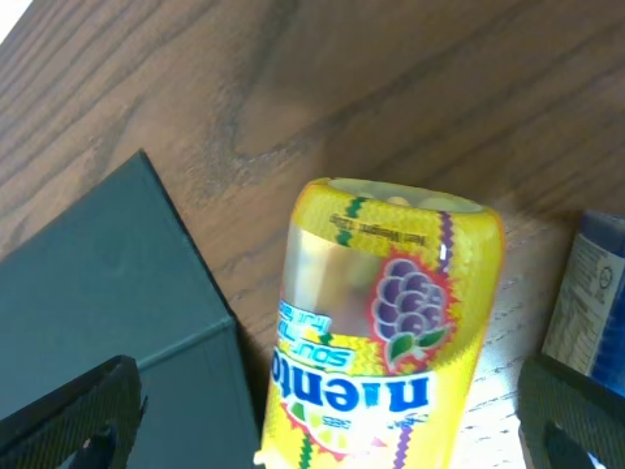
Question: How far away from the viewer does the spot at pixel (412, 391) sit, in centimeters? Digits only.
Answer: 9.7

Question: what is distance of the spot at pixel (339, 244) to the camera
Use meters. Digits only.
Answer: 0.094

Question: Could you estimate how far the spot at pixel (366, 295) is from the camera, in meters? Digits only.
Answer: 0.094

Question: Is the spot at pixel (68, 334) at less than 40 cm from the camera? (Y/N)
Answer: Y

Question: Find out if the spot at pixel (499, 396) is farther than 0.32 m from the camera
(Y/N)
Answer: N

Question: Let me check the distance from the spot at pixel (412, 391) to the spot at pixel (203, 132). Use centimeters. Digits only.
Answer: 11.9

